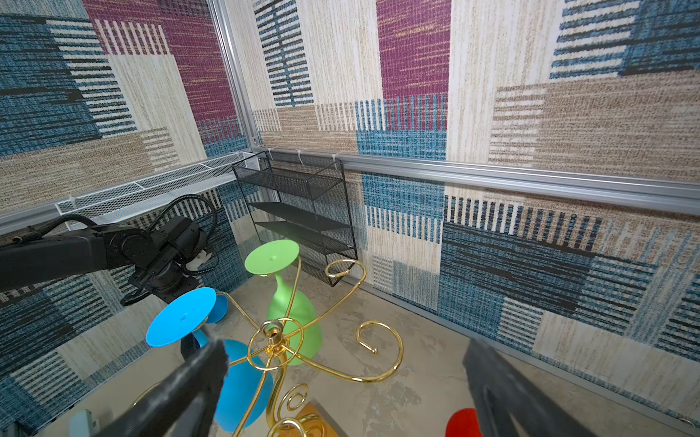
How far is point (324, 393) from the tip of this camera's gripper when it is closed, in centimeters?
51.8

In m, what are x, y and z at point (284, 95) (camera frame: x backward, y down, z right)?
(-0.685, -0.313, -0.173)

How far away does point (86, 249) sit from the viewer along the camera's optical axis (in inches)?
14.38

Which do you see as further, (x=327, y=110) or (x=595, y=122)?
(x=327, y=110)

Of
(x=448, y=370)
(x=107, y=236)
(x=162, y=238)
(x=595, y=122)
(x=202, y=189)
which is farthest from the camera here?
(x=202, y=189)

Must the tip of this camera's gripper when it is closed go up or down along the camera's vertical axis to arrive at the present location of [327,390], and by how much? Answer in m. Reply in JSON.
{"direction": "down", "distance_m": 0.294}

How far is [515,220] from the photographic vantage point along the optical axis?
0.47 meters

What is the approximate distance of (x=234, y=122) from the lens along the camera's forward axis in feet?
2.63

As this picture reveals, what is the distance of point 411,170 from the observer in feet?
1.64

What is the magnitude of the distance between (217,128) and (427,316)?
2.647 feet

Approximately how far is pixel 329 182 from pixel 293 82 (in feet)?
0.89

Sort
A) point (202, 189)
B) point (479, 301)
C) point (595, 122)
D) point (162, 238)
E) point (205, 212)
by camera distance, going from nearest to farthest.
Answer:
point (595, 122) → point (162, 238) → point (479, 301) → point (202, 189) → point (205, 212)

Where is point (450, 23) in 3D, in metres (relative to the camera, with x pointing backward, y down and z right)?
(-0.395, -0.290, 0.168)

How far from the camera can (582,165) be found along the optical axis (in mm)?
379

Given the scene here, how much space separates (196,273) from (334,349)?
0.37 metres

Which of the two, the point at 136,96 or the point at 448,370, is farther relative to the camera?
the point at 136,96

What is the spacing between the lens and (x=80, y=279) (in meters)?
0.58

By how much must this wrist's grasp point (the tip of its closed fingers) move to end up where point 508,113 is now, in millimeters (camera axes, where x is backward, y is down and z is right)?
(-308, -208, 265)

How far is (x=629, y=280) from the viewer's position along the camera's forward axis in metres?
0.40

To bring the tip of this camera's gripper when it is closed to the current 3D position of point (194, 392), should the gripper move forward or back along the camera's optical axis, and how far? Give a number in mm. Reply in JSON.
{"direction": "back", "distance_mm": 19}

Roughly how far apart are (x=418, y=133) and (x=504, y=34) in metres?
0.19

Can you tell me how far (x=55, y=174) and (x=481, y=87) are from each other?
0.86 metres

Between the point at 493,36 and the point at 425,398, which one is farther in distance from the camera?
the point at 425,398

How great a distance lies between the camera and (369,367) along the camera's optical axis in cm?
55.2

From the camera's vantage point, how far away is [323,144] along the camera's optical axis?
673 mm

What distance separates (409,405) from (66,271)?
1.982 feet

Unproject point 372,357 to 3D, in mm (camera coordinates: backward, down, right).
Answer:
(-572, 305, 61)
